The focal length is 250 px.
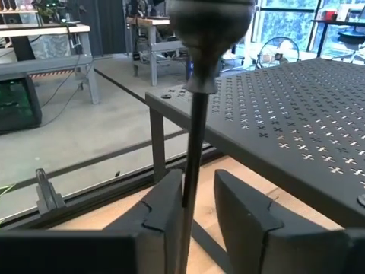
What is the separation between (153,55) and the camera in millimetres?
3474

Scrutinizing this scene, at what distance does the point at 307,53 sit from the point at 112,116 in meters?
3.79

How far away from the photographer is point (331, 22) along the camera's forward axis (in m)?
3.73

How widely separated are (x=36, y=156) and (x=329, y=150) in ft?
7.42

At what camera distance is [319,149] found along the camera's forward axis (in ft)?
0.53

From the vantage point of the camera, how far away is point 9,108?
2335 millimetres

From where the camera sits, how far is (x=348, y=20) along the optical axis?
3717mm

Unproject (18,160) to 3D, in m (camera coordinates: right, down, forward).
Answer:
(-1.315, 0.192, 1.929)

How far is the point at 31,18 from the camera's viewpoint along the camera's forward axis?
269.0 centimetres

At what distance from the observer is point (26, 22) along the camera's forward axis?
266.7cm

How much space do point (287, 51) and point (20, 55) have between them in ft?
13.74

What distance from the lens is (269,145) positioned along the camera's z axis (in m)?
0.17

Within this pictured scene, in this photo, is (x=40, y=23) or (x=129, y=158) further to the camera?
(x=40, y=23)

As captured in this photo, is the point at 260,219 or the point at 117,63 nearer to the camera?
the point at 260,219

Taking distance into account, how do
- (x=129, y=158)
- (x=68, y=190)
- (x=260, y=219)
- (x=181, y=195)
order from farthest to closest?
1. (x=129, y=158)
2. (x=68, y=190)
3. (x=181, y=195)
4. (x=260, y=219)

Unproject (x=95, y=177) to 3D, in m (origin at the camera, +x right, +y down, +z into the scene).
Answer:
(-0.630, 0.294, 1.761)

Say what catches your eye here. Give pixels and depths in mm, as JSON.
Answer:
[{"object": "slim black candle stick holder", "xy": [195, 131], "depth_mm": 85}]

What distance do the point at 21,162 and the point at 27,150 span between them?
0.601 ft
